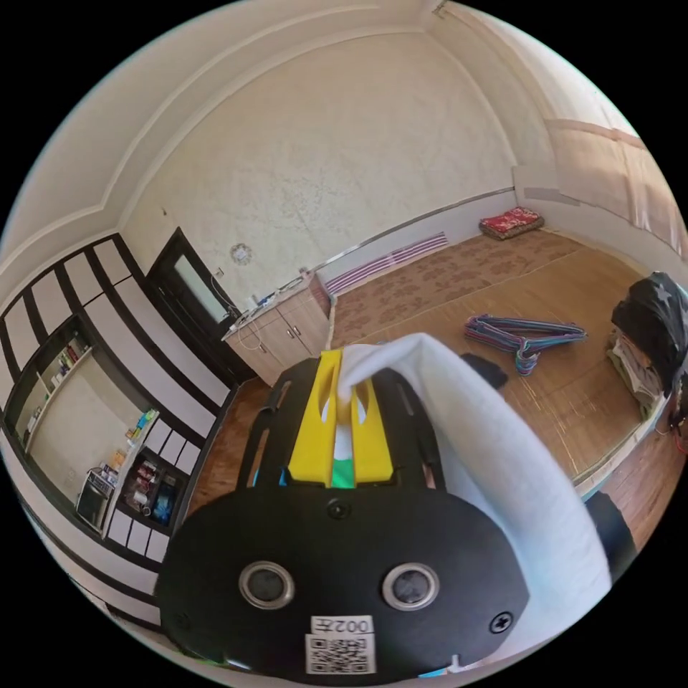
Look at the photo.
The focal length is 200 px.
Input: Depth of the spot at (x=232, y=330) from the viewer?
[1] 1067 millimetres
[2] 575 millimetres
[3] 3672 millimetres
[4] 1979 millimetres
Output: [4]
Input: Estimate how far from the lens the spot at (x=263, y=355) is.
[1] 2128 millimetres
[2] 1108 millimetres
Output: [1]
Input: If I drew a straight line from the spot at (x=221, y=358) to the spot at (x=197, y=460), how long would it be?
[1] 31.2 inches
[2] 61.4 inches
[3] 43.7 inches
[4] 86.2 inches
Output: [2]
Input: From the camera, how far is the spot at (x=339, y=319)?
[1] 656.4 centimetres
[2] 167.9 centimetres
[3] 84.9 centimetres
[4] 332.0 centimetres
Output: [2]
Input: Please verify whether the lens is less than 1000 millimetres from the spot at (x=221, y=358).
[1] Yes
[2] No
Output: [2]
